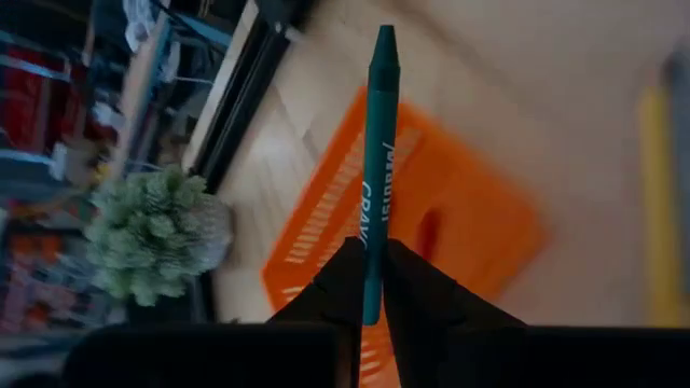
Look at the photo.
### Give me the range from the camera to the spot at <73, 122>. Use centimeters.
371.9 cm.

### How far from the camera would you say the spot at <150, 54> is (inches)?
It's about 66.6 in away.

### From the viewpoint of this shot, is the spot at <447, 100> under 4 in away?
Nope

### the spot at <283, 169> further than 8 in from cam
Yep

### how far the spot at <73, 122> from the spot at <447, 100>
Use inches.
It's about 184.4 in.

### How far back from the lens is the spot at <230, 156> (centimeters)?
46.5 cm.

